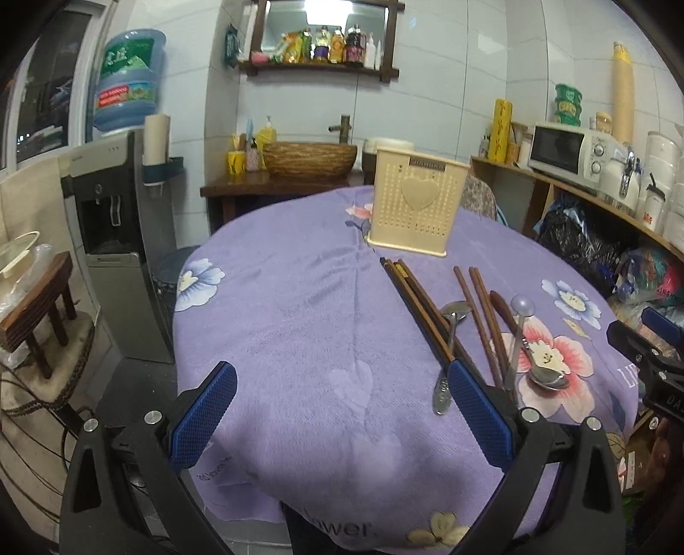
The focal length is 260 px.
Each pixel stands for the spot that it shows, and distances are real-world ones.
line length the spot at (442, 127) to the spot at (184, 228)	135.8 cm.
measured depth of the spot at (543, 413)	15.7 cm.
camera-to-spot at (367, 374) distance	19.6 cm.
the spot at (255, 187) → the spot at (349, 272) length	66.7 cm.
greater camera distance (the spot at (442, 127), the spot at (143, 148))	The spot at (442, 127).
